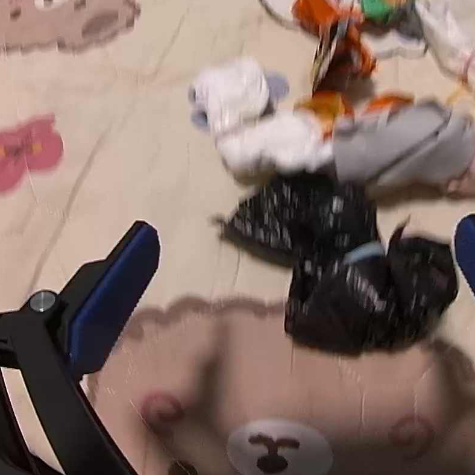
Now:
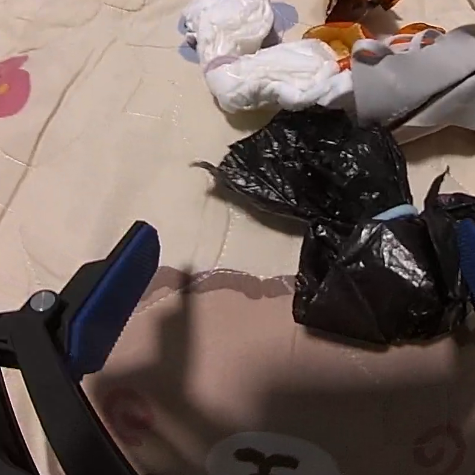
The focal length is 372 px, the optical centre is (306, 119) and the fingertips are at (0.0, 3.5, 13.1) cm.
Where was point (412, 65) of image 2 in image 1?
[380, 137]
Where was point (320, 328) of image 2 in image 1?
[305, 340]
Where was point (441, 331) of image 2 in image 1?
[400, 343]
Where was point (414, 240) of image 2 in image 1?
[380, 274]
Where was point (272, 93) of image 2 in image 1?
[270, 161]
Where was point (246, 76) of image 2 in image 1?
[249, 146]
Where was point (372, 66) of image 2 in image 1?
[348, 141]
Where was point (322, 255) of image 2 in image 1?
[307, 286]
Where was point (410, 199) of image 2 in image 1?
[378, 240]
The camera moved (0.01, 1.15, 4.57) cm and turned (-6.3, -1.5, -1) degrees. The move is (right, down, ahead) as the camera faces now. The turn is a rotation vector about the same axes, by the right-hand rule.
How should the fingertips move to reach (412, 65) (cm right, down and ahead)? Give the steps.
In image 1: (380, 137)
Lens distortion: too large to triangulate
Depth ≈ 14.9 cm
Right of the camera ≈ 4.4 cm
Down from the camera ≈ -2.2 cm
From the fingertips = (right, down, depth) - fingertips = (4.4, -2.2, 14.9) - (0.0, 3.5, 13.1) = (4.4, -5.7, 1.8) cm
If I closed now, would that point be between the fingertips? no
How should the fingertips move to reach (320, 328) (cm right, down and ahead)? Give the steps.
In image 1: (305, 340)
Lens distortion: too large to triangulate
Depth ≈ 11.5 cm
Right of the camera ≈ 0.5 cm
Down from the camera ≈ 7.3 cm
From the fingertips = (right, down, depth) - fingertips = (0.5, 7.3, 11.5) - (0.0, 3.5, 13.1) = (0.5, 3.8, -1.6) cm
If I closed now, would that point be between the fingertips? no
